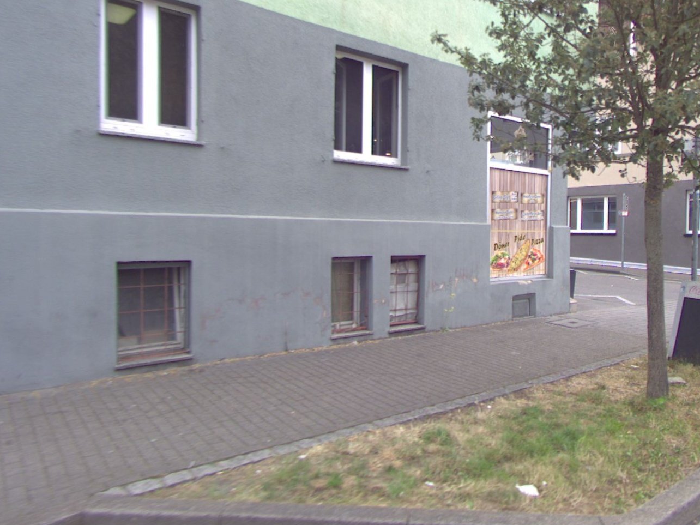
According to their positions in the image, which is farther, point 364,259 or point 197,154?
point 364,259

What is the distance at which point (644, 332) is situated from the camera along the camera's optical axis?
306 inches

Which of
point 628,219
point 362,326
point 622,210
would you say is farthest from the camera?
point 628,219

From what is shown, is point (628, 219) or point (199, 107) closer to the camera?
point (199, 107)

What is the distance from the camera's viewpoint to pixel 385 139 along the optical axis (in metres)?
8.18

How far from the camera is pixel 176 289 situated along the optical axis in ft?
20.7

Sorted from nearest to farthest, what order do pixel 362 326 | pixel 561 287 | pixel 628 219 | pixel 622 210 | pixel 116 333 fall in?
pixel 116 333
pixel 362 326
pixel 561 287
pixel 622 210
pixel 628 219

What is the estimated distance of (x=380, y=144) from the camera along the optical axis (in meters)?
8.30

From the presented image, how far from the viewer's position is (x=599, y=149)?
15.6ft

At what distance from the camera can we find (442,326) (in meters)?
8.07

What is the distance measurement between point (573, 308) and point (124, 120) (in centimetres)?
817

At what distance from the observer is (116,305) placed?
19.7 ft

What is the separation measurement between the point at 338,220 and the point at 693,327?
181 inches

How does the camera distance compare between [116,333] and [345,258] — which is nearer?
[116,333]

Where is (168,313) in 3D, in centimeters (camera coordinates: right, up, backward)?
(-198, -53, -627)

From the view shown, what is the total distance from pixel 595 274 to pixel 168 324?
15.8 metres

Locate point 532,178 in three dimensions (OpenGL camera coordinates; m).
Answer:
(3.27, 1.45, -9.39)

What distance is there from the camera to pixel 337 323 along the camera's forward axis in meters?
7.31

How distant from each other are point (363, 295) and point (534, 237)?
3762 mm

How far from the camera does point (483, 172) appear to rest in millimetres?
8603

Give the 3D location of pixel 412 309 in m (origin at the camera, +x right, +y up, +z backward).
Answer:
(0.94, -0.67, -7.96)

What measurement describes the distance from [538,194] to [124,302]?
690cm

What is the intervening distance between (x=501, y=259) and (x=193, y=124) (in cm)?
536
